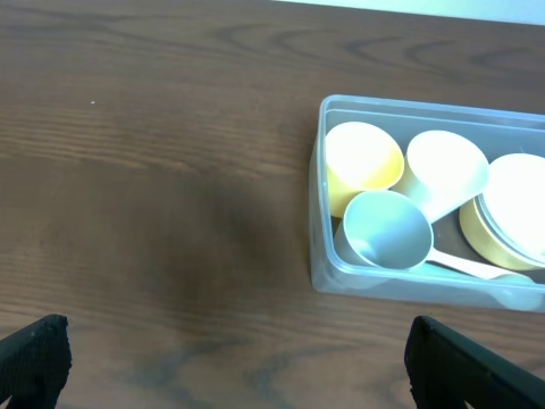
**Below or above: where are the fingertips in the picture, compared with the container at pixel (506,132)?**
below

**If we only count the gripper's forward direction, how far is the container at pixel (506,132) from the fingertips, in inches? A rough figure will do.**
approx. 12 in

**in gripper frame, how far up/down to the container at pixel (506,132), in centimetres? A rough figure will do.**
down 3 cm

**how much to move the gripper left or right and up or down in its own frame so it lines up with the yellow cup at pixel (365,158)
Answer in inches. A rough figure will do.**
right 5 in; down 2 in

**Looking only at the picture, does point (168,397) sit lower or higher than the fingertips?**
lower

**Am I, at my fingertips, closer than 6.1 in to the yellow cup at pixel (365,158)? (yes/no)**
no

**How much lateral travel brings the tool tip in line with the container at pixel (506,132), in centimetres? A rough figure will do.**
right 29 cm

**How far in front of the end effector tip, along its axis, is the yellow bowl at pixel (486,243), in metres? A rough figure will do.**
approx. 0.24 m

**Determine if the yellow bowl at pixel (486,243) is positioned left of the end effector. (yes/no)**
no

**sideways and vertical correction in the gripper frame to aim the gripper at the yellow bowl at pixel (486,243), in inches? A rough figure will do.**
right 10 in; down 5 in

